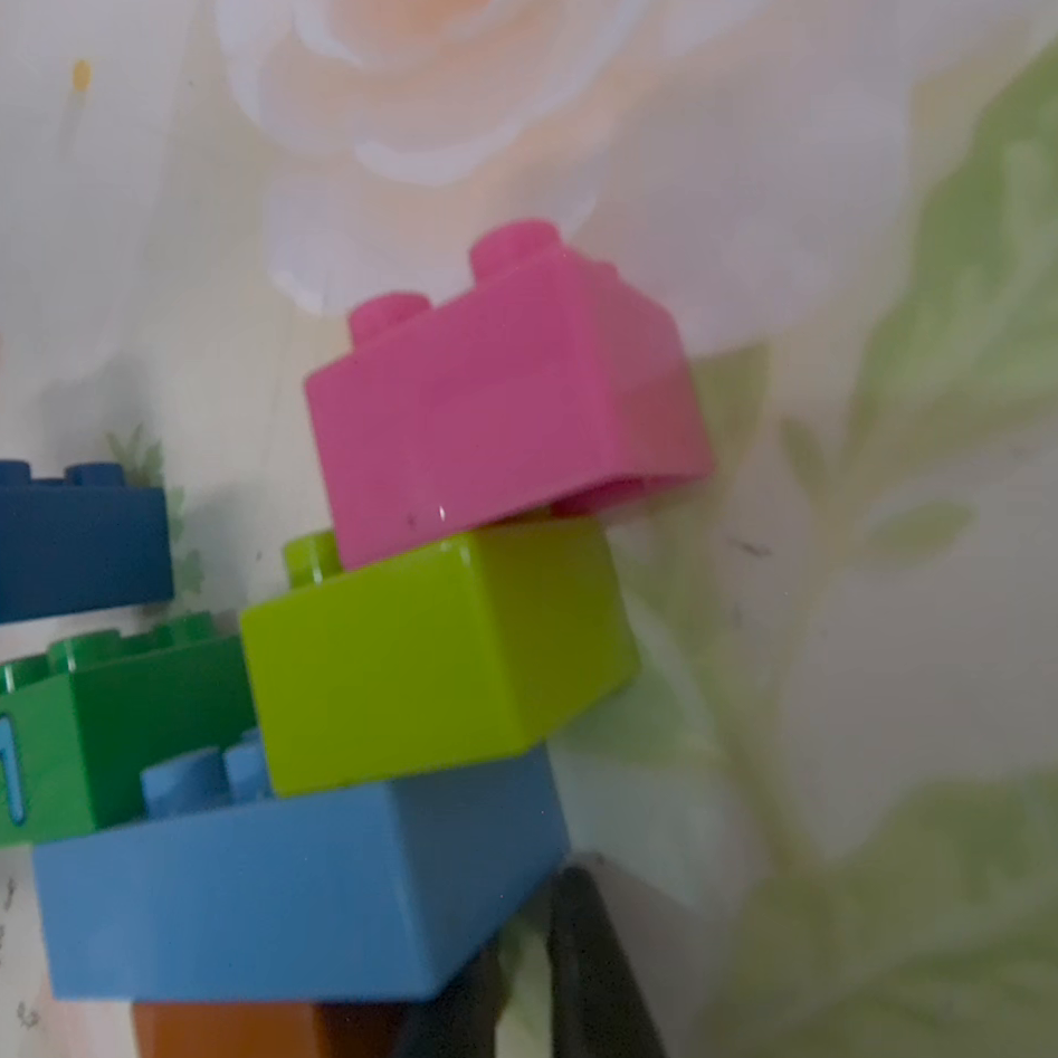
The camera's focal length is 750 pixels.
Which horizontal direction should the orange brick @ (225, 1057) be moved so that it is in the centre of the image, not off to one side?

right

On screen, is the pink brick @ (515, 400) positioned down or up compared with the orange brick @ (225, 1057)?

up

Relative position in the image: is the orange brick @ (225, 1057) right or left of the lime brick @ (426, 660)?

left

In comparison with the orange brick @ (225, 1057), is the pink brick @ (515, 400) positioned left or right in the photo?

right

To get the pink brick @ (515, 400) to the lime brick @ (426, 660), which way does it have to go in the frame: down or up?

down

